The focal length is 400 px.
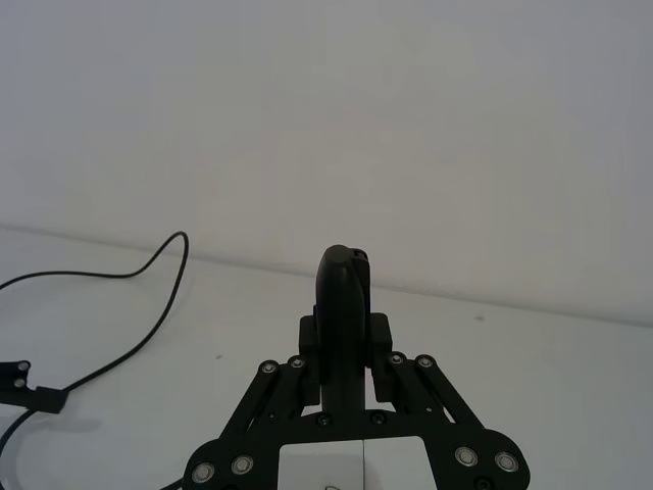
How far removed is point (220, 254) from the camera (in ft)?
1.775

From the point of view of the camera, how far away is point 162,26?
1.412 ft

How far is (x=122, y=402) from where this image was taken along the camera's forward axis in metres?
0.295

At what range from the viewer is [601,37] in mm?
328

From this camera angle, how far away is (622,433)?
294 millimetres

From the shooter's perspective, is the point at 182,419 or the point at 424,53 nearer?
the point at 182,419

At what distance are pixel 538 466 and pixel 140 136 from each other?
0.525m

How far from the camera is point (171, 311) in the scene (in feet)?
1.264

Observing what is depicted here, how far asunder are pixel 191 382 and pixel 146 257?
226 mm

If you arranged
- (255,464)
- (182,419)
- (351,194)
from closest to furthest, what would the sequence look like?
(255,464), (182,419), (351,194)

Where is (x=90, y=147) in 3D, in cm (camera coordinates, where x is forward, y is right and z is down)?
(52.5, -31.5, -12.9)

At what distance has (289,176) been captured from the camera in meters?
0.467

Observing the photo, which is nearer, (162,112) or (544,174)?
(544,174)

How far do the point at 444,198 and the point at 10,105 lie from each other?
571 millimetres

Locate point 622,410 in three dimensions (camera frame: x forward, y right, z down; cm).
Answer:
(31.1, 23.1, 13.0)

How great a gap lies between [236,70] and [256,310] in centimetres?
25.8

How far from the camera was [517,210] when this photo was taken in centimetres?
40.9

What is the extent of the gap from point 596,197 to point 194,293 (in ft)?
1.338

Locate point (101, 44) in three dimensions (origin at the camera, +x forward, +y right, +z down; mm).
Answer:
(456, -261, -231)

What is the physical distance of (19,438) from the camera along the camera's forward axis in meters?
0.268

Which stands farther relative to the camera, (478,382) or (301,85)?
(301,85)

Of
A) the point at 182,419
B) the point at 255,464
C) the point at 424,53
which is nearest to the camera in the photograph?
the point at 255,464

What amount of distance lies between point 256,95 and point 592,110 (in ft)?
1.072
